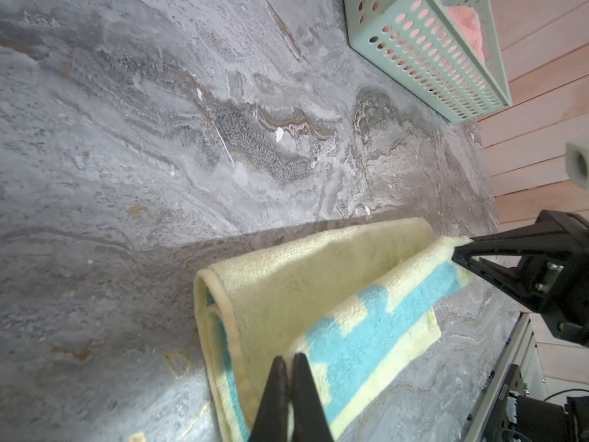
Given the spot at pixel 268,99 and the spot at pixel 459,293, return the one closer to the camera.

It looks like the spot at pixel 268,99 is nearer.

Given 1000mm, is the spot at pixel 557,354 nearer the camera than that? Reply YES or NO.

YES

Kindly provide the distance between the spot at pixel 353,201 and the spot at pixel 268,99. No need to be exact.

114mm

In this picture, how far from the camera is the spot at pixel 58,330? No need to be exact.

100mm from the camera.

Depth estimate for the spot at pixel 304,359, please. No need to be exact.

Estimated at 88mm.

whats closer to the camera the spot at pixel 353,201 or the spot at pixel 254,41

The spot at pixel 254,41 is in front.

